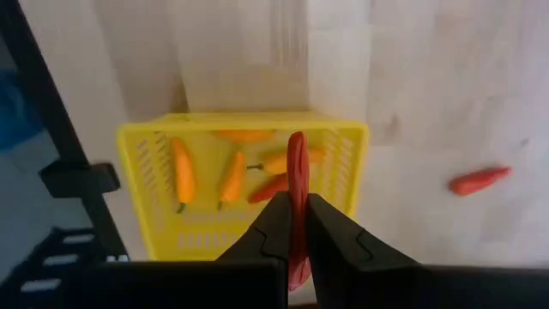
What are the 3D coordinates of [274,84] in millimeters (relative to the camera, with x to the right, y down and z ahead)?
(-1, -54, 210)

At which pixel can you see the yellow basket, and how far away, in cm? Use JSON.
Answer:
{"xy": [249, 122], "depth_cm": 16.4}

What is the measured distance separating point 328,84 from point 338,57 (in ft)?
0.069

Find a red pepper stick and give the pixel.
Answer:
[295, 167]

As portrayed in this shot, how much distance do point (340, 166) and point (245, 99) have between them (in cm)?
8.7

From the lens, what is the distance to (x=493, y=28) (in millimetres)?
205

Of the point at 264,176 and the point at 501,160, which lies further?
the point at 501,160

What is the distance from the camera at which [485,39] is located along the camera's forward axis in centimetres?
20.8

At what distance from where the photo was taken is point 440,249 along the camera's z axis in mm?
307

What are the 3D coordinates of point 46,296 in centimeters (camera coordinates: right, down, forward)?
(-29.5, 18.1, 35.3)

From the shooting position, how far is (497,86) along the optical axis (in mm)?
226

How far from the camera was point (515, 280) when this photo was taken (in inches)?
1.40

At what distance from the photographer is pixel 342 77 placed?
0.212 m

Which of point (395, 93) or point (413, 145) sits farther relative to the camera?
point (413, 145)

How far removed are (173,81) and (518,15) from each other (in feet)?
0.846

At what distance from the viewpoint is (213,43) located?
0.194 m

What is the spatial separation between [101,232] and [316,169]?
0.208 m

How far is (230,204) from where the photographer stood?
0.248m

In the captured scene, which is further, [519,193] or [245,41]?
[519,193]
